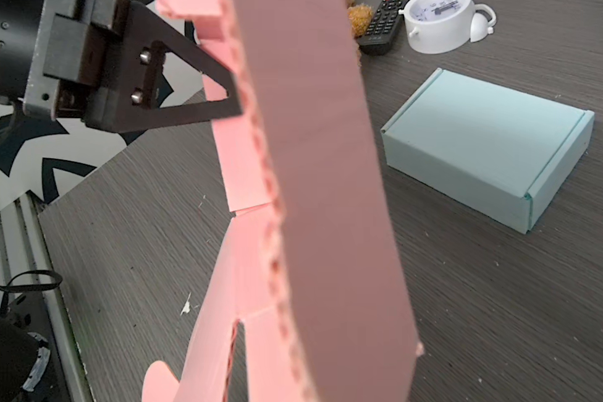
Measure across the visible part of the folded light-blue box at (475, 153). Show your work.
True span ~ 11.2 cm
Edges: (453, 198), (509, 88)
Apparent span = sqrt((509 - 453)**2 + (198 - 88)**2) = 123 px
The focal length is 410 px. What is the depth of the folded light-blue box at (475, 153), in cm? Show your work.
Distance = focal length * true span / apparent span = 410 * 11.2 / 123 = 37.3 cm
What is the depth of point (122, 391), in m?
0.362
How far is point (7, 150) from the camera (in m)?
0.605
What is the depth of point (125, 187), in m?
0.562
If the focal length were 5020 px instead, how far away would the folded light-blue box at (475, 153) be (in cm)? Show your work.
Distance = focal length * true span / apparent span = 5020 * 11.2 / 123 = 457.1 cm
